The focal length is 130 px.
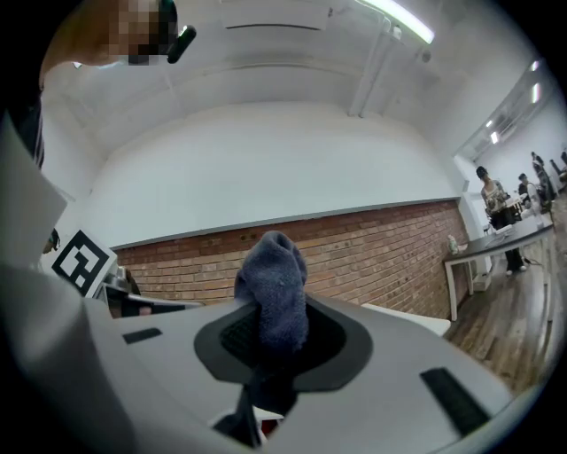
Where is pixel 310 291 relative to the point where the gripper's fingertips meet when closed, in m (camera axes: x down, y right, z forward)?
(0.356, 0.156, 0.713)

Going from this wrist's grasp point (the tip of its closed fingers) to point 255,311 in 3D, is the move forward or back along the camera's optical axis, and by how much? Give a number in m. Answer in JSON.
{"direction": "back", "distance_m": 0.030}

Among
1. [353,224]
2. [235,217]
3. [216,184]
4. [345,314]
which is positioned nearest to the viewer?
[345,314]

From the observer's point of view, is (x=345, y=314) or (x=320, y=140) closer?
(x=345, y=314)

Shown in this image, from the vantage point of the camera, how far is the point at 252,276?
0.085 metres

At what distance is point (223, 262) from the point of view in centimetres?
84.8

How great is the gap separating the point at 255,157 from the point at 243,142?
248mm

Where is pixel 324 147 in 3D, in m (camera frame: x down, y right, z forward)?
(-0.731, 0.334, 1.078)

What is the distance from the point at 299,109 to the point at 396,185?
4.555 ft

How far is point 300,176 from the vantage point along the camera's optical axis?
942 millimetres

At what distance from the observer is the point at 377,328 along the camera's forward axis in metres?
0.050

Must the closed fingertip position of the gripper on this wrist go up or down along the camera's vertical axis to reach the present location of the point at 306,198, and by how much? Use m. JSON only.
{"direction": "up", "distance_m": 0.259}

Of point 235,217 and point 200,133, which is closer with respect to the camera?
point 235,217

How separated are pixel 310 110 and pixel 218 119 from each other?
1092 mm

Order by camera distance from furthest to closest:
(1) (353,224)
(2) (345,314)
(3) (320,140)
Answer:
1. (3) (320,140)
2. (1) (353,224)
3. (2) (345,314)

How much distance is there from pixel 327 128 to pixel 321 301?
5.332 feet

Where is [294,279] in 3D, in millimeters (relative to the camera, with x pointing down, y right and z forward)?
(33, 4, 83)

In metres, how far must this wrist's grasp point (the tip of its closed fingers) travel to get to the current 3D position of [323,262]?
0.844

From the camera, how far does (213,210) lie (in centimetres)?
81.4

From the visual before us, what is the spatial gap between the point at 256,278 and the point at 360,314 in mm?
68

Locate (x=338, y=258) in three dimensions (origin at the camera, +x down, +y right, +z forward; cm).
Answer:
(21.2, 36.3, 90.4)

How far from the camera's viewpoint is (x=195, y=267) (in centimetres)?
81.9

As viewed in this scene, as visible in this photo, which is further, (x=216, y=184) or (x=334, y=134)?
(x=334, y=134)

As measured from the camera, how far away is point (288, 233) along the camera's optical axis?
3.090 ft

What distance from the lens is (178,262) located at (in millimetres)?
815

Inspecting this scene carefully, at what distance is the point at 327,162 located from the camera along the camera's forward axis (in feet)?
3.326

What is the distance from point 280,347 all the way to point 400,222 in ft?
4.822
